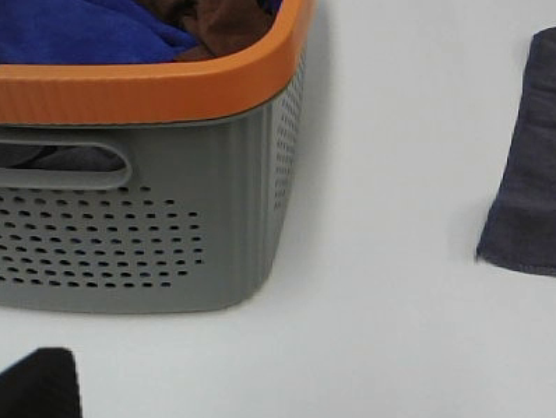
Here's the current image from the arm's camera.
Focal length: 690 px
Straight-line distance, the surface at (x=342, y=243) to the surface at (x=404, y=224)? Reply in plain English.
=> 4.8 centimeters
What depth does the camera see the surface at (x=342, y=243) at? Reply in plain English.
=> I'd say 47.1 centimeters.
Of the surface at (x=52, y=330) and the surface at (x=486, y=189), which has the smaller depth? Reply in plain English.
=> The nearer one is the surface at (x=52, y=330).
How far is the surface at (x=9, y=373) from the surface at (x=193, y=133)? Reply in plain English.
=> Roughly 20.9 centimeters in a straight line.
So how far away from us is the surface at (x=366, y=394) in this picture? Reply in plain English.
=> That's 39.4 centimeters.
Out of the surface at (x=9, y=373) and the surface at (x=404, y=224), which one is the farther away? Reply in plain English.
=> the surface at (x=404, y=224)
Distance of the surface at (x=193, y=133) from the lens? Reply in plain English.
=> It's roughly 30.8 centimeters from the lens.
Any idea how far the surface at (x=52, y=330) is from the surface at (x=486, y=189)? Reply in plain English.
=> Somewhere around 31.4 centimeters.
